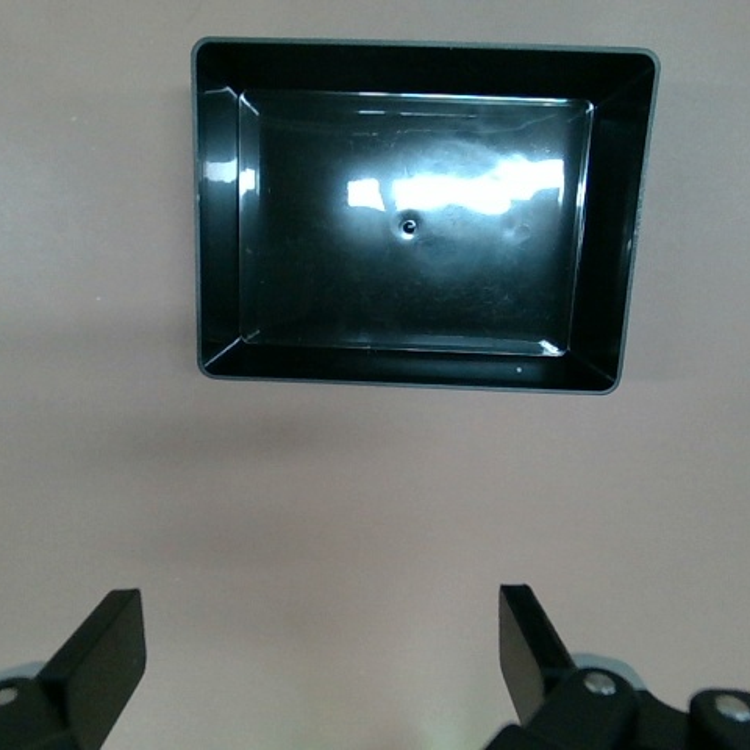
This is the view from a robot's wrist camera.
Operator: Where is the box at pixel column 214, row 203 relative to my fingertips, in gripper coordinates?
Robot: left by 0.105 meters, up by 0.162 meters, forward by 0.349 meters
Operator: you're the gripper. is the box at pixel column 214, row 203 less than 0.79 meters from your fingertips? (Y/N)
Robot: Y
